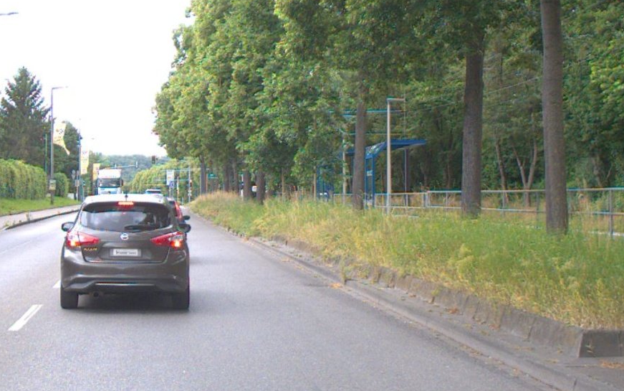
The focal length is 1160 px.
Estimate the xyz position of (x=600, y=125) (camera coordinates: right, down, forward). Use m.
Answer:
(12.12, -2.81, 50.75)

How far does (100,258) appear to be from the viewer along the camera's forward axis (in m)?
14.8

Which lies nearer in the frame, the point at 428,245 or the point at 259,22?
the point at 428,245

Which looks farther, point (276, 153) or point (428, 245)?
point (276, 153)

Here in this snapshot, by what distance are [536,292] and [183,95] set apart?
64359mm

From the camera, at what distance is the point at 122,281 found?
48.4 ft

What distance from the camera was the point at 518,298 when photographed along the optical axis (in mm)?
12749

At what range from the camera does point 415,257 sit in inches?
701

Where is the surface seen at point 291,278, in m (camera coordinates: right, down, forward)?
(-0.40, 1.53, 22.60)

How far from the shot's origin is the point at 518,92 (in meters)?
62.0

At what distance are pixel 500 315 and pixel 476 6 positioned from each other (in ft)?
37.2

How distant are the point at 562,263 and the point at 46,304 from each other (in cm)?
747

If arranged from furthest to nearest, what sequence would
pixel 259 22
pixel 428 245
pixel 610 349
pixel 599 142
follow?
pixel 599 142, pixel 259 22, pixel 428 245, pixel 610 349

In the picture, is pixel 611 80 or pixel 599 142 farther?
pixel 599 142

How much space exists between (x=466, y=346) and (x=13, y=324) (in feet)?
17.7

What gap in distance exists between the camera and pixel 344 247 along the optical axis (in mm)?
22955

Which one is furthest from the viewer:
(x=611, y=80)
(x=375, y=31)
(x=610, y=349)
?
(x=611, y=80)

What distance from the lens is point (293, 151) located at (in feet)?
157

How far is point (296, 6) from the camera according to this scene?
24858mm

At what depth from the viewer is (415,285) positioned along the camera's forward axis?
692 inches

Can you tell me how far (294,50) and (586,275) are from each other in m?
15.0

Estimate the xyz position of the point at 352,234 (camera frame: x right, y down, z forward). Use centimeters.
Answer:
(78, 75, 2334)

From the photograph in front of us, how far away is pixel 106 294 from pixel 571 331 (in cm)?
636
